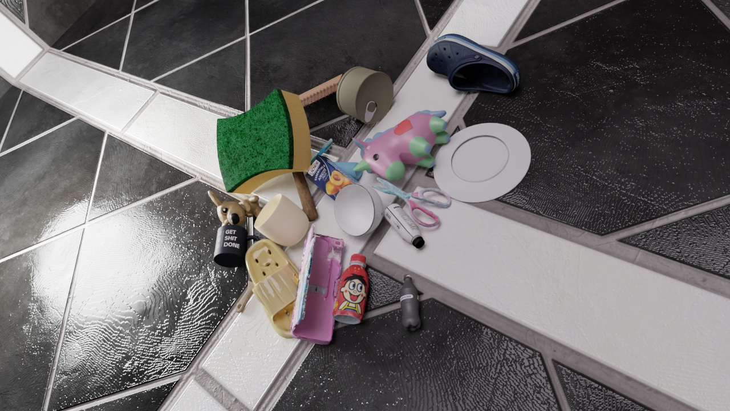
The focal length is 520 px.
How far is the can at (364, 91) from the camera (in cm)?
128.9
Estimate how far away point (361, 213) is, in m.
1.10
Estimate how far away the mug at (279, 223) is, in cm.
119.0
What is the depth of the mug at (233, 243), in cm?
123.5
